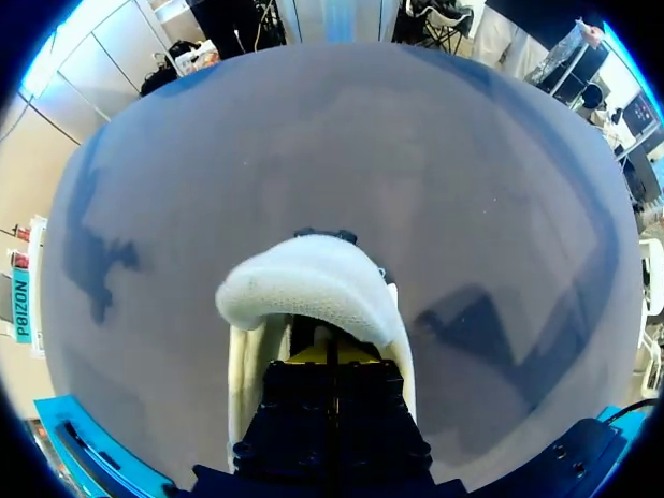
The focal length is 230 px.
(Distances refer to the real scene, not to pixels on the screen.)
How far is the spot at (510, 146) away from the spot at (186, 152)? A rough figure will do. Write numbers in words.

three hundred seventy-three millimetres

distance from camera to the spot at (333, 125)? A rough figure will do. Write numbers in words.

one hundred ninety-five millimetres

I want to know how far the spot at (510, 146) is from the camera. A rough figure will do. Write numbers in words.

one hundred eighty-two millimetres

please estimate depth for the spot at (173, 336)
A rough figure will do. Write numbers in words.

one hundred sixty millimetres

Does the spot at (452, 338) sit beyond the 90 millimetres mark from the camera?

yes

